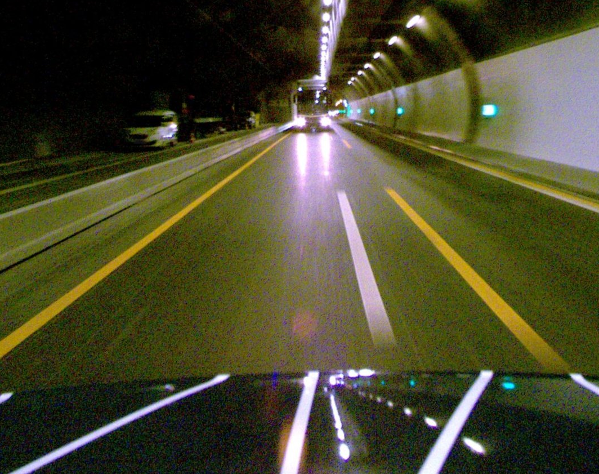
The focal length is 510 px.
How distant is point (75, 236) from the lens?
7029 millimetres

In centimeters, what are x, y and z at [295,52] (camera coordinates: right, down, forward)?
(-40, -1993, 5311)

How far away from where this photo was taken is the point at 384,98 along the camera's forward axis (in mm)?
45190

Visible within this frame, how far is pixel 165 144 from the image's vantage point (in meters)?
23.6

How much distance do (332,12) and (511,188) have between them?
21.1 meters

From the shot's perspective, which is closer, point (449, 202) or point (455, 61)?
point (449, 202)

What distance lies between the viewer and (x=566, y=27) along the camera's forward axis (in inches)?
418

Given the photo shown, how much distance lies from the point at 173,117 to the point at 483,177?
58.4ft

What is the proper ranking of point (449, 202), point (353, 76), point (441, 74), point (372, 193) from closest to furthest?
point (449, 202), point (372, 193), point (441, 74), point (353, 76)

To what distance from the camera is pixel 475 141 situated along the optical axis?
18.6 metres

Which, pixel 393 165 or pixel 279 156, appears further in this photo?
pixel 279 156

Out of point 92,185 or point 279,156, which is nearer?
point 92,185

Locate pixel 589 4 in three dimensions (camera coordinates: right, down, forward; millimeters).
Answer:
(5859, -4591, 9399)

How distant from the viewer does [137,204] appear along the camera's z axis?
364 inches

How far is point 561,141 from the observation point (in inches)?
475

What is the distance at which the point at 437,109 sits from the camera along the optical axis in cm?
2537

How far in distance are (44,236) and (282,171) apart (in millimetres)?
8745

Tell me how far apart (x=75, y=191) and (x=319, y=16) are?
2357cm

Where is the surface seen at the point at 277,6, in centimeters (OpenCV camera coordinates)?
(-136, -1389, 2915)

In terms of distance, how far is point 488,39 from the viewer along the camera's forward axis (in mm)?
15186

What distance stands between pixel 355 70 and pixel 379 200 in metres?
40.5

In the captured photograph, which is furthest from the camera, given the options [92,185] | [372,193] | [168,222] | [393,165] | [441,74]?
[441,74]

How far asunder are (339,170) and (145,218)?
6750 millimetres
